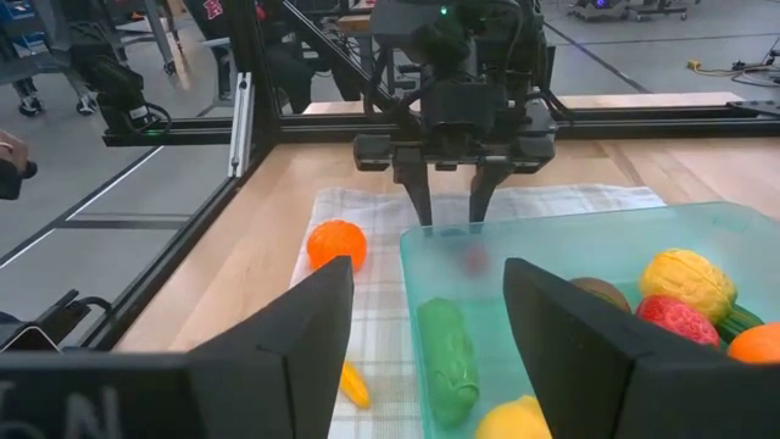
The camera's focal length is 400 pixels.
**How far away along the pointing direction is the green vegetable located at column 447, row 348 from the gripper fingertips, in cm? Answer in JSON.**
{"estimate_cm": 10.7}

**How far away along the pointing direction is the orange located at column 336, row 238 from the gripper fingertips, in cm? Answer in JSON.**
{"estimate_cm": 21.3}

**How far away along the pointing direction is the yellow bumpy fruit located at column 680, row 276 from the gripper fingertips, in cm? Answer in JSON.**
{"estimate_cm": 13.9}

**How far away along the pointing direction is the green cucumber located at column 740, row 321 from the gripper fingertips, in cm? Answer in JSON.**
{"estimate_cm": 11.4}

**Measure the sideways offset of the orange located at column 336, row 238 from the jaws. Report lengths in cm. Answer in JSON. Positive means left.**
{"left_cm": 5.5}

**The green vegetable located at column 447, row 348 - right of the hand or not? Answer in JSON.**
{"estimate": true}

